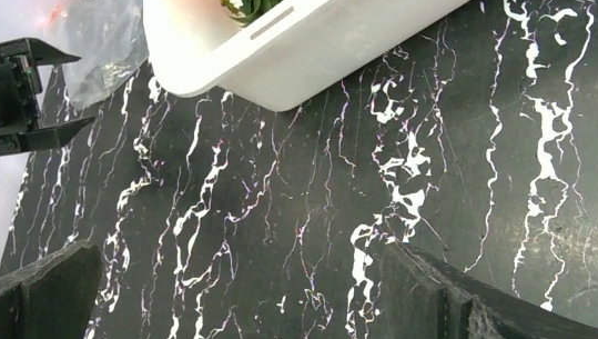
- Is the surface at [485, 9] farther from the camera than the surface at [184, 328], or is it the other way around?
1) the surface at [184, 328] 2) the surface at [485, 9]
- 1) the surface at [184, 328]
- What's the camera depth reading for the surface at [358, 211]?
1) 300 mm 2) 425 mm
- 2) 425 mm
- I want to know how far the surface at [210, 239] is from the camera.
1) 499 mm 2) 729 mm
- 1) 499 mm
- Could you estimate how far the surface at [300, 310] is from the camera?
1) 684 mm 2) 427 mm 3) 1094 mm
- 2) 427 mm
- Quick one: depth of the surface at [241, 273]?
1) 1335 mm 2) 942 mm 3) 469 mm 4) 665 mm
- 3) 469 mm
- How much distance separates the camera from the surface at [253, 257]?
1) 280 mm 2) 1305 mm 3) 781 mm 4) 467 mm
- 4) 467 mm
